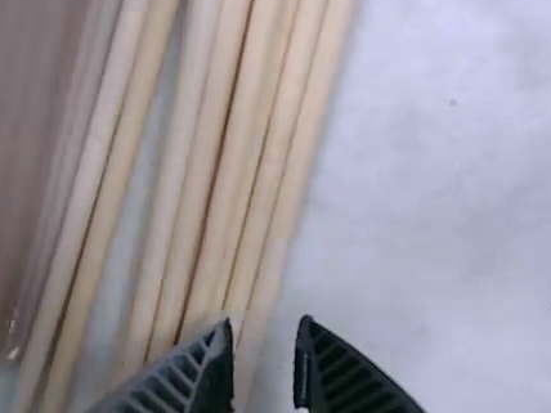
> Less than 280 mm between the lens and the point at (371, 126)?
yes
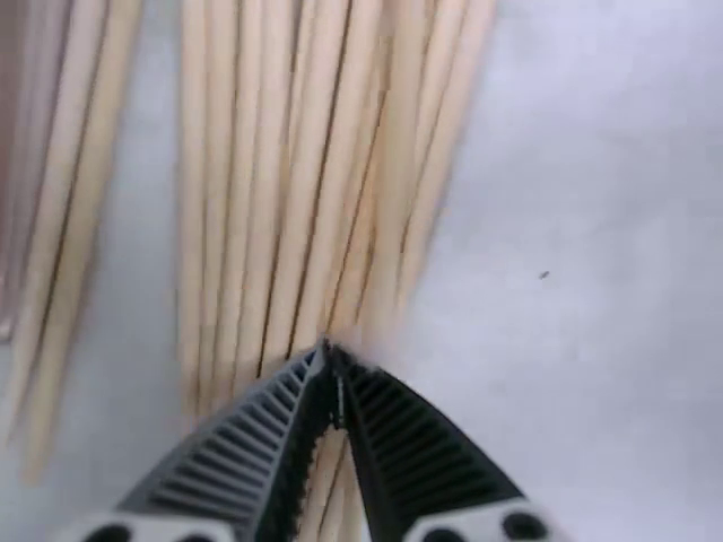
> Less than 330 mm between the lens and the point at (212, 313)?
yes
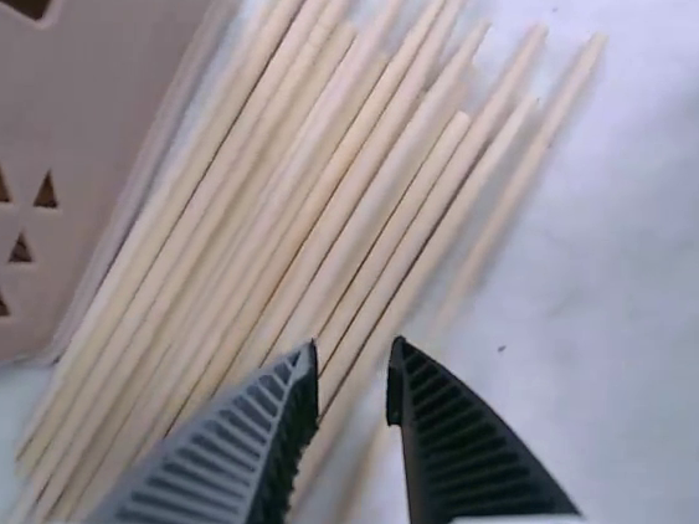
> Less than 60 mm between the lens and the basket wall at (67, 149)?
no
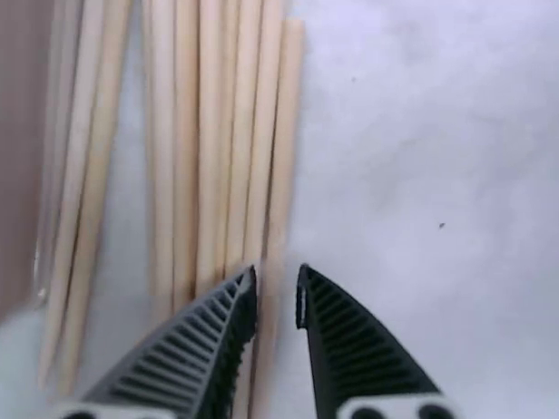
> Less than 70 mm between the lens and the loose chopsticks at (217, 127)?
no
